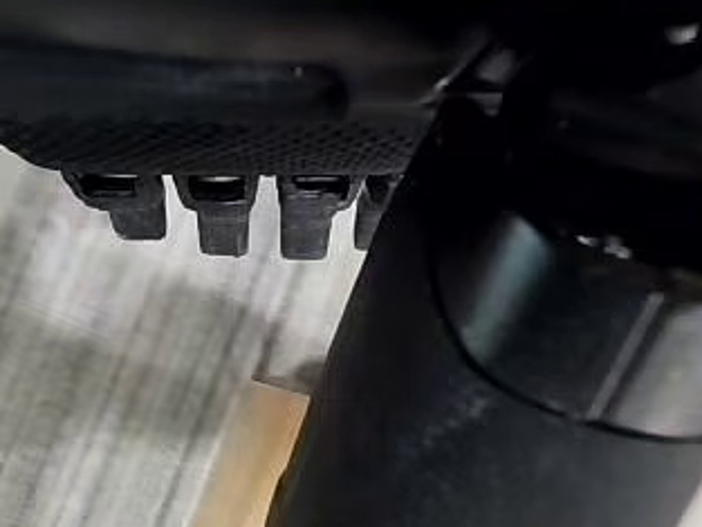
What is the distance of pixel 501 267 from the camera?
0.065 meters

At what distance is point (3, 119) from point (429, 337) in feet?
0.183

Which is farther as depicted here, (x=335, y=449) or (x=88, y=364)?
(x=88, y=364)

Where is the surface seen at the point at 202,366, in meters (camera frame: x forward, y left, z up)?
(0.610, 0.137, -0.096)

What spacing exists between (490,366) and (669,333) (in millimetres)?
16

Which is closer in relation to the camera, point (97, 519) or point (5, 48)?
point (5, 48)

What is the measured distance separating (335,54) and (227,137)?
34 mm

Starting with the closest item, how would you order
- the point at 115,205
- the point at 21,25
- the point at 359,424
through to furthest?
the point at 21,25 < the point at 359,424 < the point at 115,205

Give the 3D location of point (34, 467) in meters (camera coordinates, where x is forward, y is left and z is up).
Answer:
(0.531, 0.261, -0.169)

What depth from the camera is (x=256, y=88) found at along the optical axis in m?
0.067

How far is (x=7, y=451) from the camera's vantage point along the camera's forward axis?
519 mm

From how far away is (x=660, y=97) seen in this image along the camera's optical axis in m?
0.065

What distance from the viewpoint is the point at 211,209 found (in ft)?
0.555

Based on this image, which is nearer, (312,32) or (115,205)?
(312,32)

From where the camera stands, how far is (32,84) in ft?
0.212

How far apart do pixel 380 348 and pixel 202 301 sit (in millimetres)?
550

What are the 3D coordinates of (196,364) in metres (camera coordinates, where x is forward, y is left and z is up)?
(0.605, 0.142, -0.093)

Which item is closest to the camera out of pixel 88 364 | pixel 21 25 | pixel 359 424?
pixel 21 25

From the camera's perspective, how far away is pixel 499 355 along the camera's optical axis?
6.7 cm

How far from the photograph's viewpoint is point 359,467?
79mm

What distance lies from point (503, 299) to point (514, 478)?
2.0cm

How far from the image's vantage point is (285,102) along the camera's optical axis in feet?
0.227
